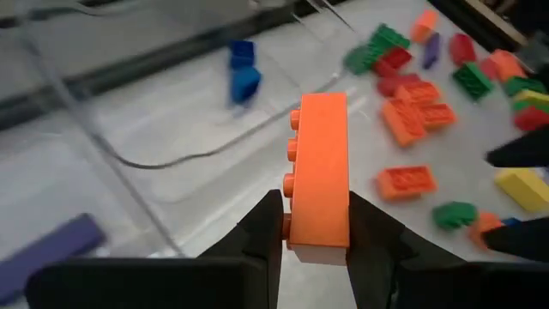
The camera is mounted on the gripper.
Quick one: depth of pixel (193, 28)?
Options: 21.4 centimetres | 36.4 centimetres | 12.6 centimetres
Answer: 36.4 centimetres
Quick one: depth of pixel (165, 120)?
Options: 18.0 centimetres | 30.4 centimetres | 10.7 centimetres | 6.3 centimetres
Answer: 30.4 centimetres
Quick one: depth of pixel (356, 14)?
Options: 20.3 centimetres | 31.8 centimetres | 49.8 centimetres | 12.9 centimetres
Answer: 49.8 centimetres
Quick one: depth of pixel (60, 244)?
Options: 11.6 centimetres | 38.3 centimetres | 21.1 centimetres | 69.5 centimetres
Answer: 21.1 centimetres
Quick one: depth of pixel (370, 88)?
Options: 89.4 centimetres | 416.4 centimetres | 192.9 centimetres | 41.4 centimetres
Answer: 41.4 centimetres
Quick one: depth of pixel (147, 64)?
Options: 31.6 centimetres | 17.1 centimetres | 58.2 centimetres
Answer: 31.6 centimetres
